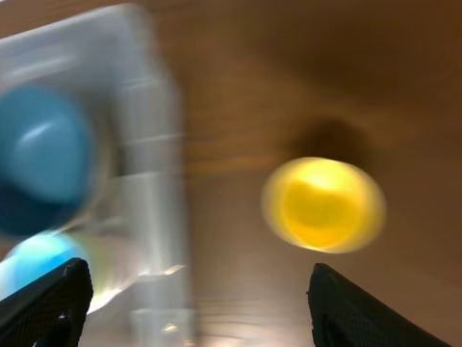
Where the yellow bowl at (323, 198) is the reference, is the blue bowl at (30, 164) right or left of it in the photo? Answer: Left
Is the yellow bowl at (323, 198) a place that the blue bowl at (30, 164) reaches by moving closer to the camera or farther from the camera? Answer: Closer
